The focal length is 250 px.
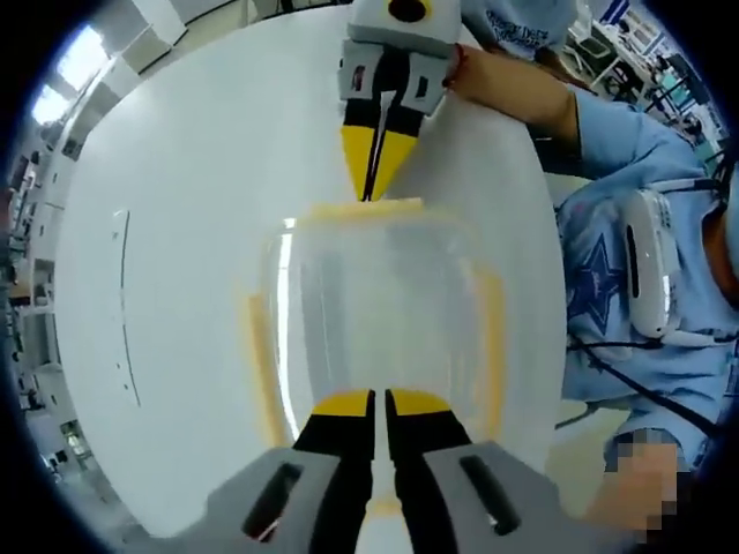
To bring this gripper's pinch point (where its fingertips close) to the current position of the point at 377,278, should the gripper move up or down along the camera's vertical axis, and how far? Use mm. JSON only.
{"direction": "up", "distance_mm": 48}

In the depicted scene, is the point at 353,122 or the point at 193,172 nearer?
the point at 353,122

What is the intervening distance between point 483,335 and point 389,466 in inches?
6.40

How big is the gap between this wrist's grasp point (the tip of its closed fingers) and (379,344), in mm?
78

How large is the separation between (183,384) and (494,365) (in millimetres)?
339

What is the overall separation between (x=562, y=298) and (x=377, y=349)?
20.6 centimetres

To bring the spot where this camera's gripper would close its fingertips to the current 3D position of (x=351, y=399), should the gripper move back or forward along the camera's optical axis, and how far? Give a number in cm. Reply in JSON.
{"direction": "back", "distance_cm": 3.2}

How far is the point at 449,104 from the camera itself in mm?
226

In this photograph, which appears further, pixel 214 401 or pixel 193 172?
pixel 193 172

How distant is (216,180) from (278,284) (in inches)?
5.77

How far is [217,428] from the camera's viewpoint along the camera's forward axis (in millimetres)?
190

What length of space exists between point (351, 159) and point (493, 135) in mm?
197

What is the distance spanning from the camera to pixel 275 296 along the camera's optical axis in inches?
8.05

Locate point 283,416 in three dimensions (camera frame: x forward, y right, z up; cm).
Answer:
(19.4, -8.9, -13.5)

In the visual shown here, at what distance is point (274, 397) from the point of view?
0.196 meters

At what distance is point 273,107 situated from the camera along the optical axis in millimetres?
223

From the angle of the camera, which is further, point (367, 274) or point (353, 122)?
point (367, 274)

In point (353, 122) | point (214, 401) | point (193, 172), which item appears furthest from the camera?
point (193, 172)

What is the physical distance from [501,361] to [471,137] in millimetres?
235

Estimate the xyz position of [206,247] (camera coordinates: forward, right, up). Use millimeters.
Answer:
(208, -177, 29)

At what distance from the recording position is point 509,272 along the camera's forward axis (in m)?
0.209

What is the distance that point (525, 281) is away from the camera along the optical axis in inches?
8.20

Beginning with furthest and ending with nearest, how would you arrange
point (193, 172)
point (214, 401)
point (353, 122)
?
1. point (193, 172)
2. point (214, 401)
3. point (353, 122)

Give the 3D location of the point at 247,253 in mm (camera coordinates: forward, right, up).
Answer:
(208, -122, 21)

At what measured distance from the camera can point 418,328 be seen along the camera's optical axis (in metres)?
0.203

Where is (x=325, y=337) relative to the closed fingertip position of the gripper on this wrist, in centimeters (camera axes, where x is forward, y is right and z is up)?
(7.8, -4.1, -0.3)

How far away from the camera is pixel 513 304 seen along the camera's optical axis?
0.677 feet
